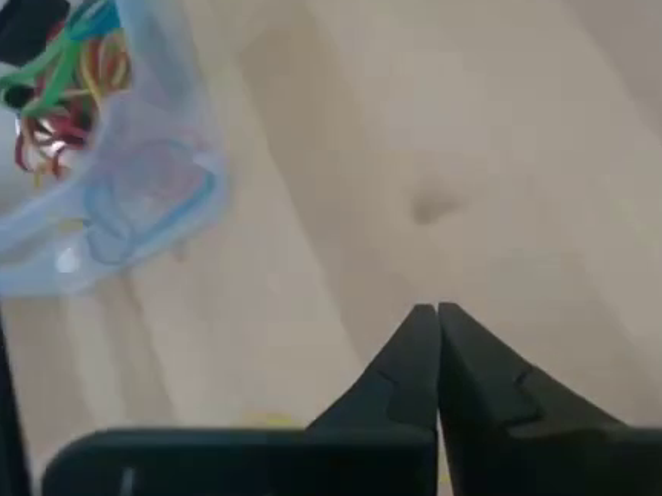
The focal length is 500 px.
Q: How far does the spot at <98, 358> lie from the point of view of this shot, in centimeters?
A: The camera is 26.0 centimeters from the spot at <98, 358>.
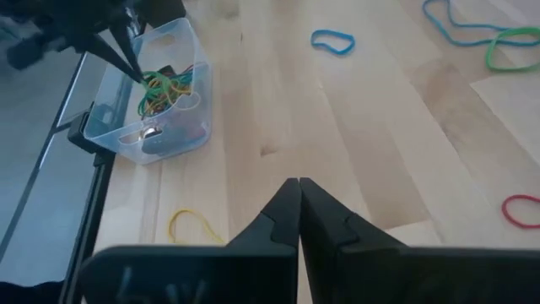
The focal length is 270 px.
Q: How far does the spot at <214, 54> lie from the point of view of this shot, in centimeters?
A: The camera is 47.7 centimeters from the spot at <214, 54>.
